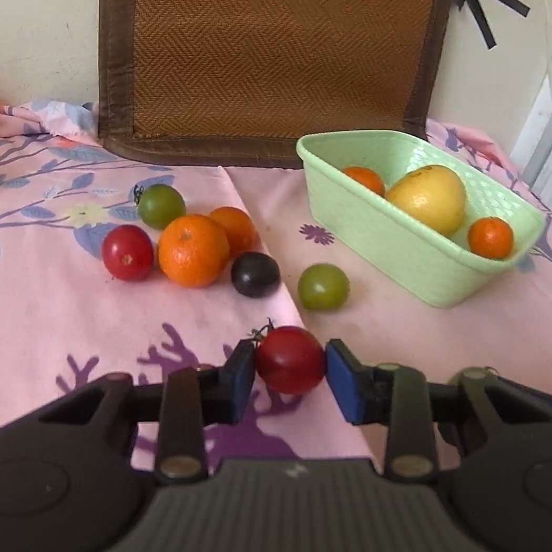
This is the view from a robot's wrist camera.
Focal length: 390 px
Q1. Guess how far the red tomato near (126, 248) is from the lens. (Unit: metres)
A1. approx. 0.183 metres

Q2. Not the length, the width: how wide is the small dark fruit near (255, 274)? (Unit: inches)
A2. approx. 1.0 inches

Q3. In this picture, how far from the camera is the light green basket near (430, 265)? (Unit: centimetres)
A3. approx. 21.8 centimetres

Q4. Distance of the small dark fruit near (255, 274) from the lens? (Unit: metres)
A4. approx. 0.199 metres

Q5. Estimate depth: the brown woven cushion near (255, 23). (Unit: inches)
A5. approx. 13.2 inches

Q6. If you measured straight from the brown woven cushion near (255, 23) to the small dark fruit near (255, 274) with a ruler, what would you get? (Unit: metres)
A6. approx. 0.277 metres

